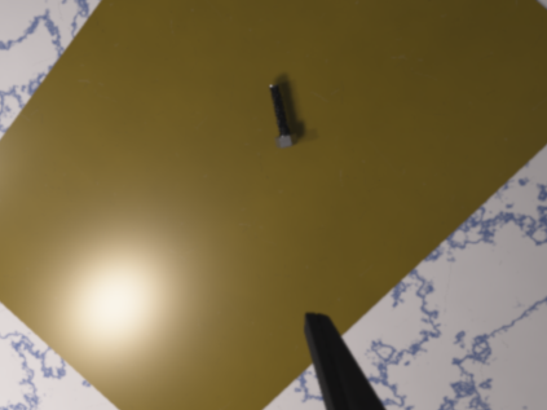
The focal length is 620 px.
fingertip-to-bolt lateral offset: right 6 cm
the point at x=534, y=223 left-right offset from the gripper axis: right 22 cm
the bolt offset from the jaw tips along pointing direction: 28 cm
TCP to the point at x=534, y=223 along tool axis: 25 cm
